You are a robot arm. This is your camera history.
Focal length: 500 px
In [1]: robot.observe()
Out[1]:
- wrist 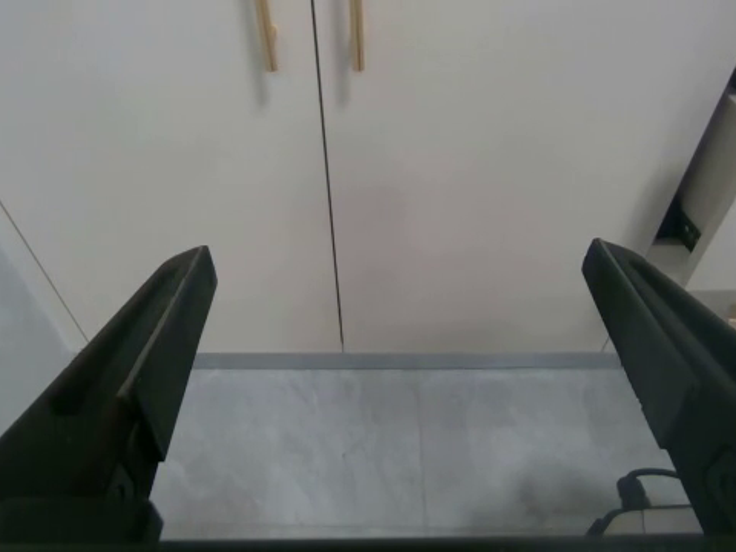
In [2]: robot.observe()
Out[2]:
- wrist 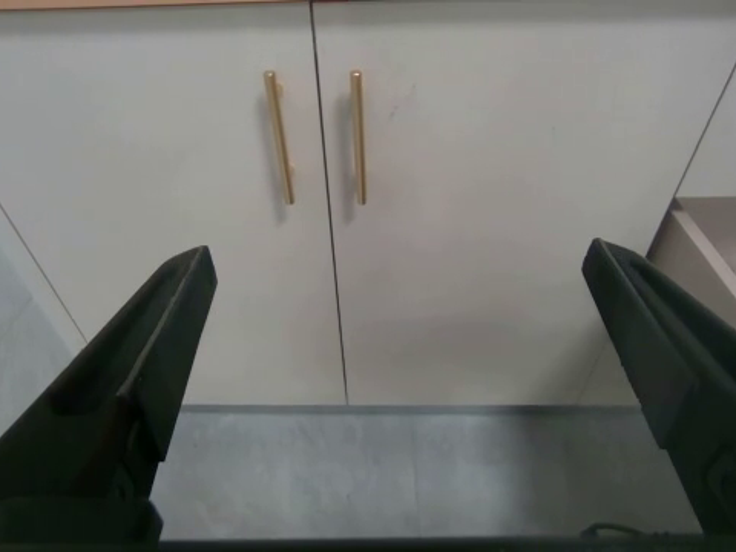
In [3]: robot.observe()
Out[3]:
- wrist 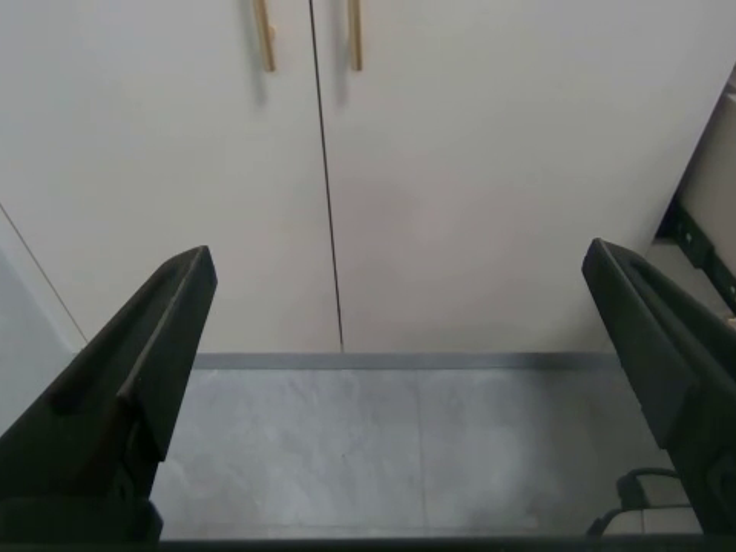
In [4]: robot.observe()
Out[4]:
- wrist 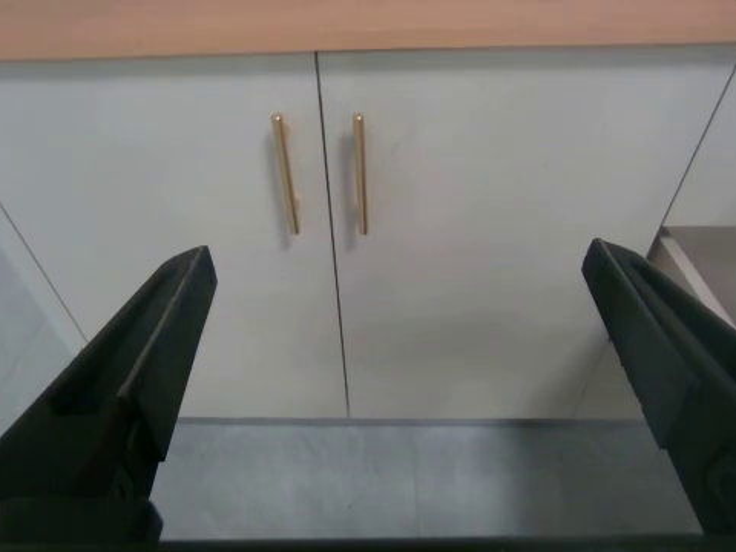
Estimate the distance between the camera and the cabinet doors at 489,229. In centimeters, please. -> 61.8
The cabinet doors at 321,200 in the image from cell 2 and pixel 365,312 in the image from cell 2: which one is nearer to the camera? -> cabinet doors at 321,200 in the image from cell 2
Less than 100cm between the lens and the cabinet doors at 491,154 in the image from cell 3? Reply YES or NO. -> YES
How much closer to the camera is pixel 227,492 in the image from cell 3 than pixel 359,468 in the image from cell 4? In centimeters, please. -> 22.2
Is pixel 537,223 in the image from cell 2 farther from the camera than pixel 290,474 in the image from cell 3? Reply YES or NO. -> NO
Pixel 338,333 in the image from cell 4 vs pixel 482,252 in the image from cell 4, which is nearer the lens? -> pixel 482,252 in the image from cell 4
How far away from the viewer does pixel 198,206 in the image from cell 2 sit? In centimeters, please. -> 58.9
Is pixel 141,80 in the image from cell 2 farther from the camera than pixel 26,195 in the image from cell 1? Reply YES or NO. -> NO
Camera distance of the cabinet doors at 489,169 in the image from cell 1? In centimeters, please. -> 56.3
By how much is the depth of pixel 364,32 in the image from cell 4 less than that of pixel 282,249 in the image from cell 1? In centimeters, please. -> 18.3
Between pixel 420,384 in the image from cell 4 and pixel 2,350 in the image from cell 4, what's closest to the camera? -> pixel 2,350 in the image from cell 4
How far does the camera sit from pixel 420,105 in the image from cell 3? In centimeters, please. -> 51.0
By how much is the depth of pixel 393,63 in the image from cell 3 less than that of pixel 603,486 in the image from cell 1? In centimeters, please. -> 23.8
